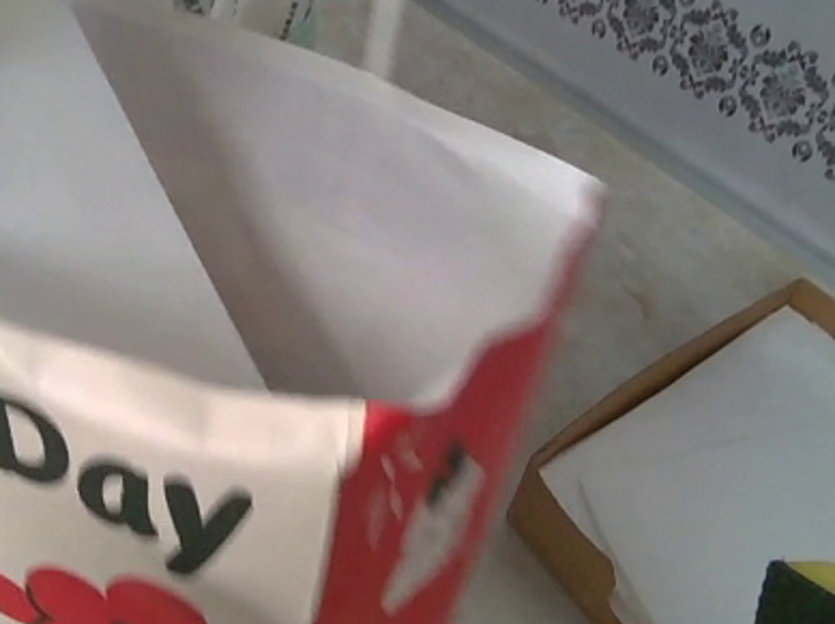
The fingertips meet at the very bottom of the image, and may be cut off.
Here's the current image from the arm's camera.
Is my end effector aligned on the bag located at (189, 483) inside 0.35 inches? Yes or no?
no
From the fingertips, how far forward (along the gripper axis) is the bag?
approximately 0.9 inches
